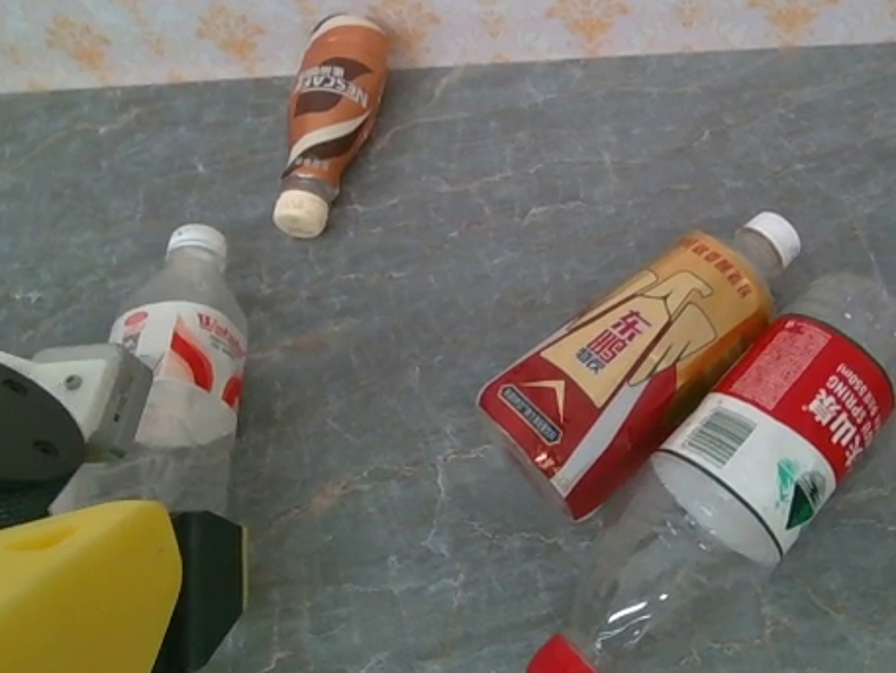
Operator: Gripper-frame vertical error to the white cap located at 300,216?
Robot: down by 11.8 centimetres
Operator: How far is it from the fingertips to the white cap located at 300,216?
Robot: 42.2 centimetres
